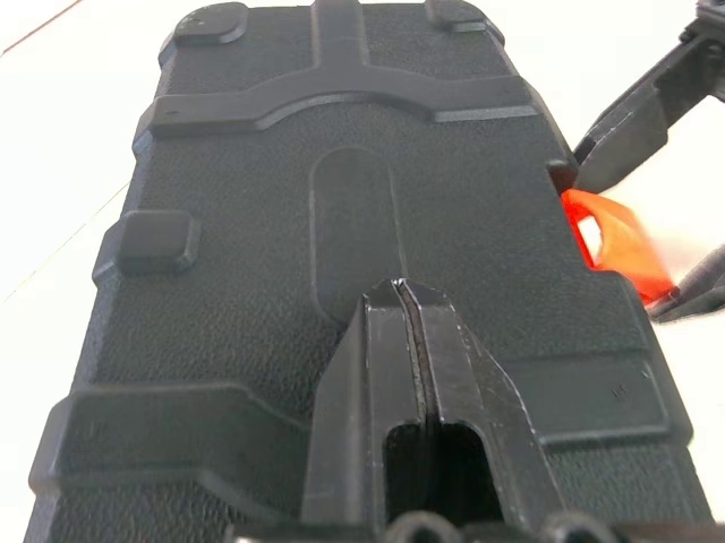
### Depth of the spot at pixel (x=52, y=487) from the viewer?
7.8cm from the camera.

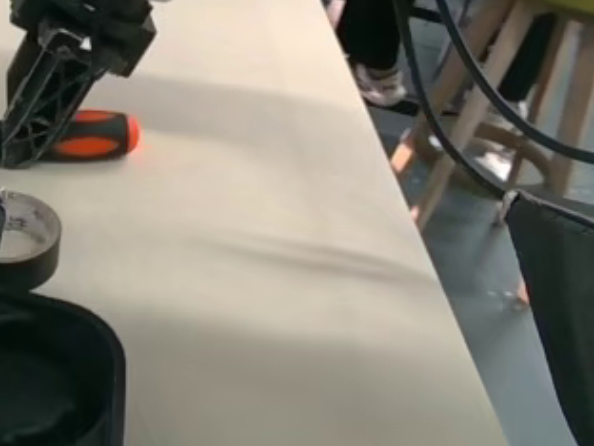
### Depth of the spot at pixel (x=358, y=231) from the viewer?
36.7cm from the camera.

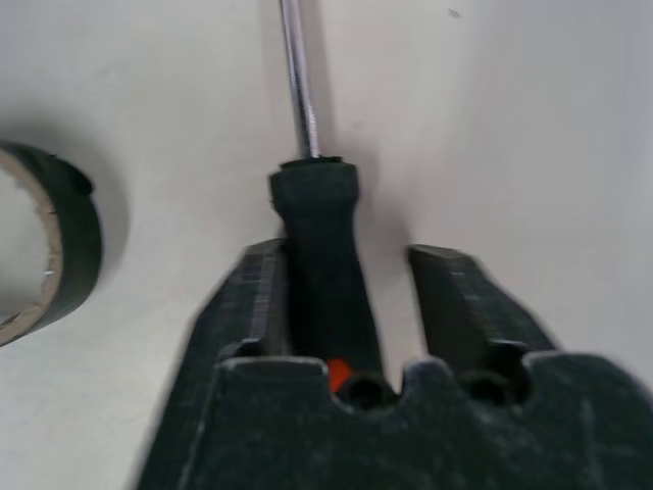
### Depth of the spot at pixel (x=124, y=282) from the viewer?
10.7cm from the camera.

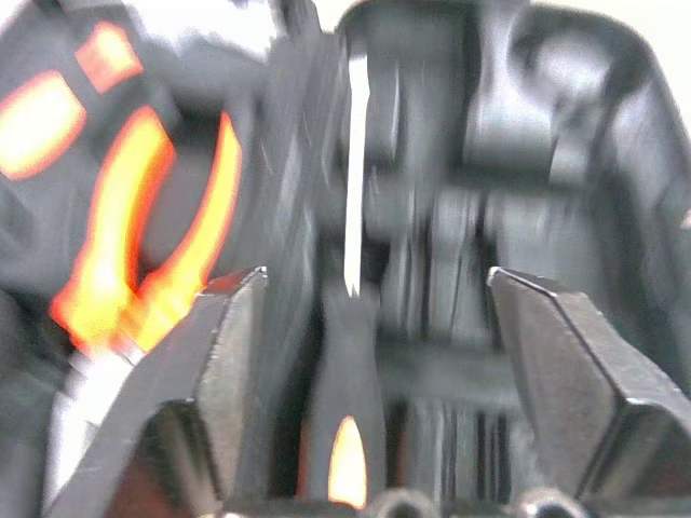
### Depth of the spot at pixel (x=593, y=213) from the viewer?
16.6cm from the camera.

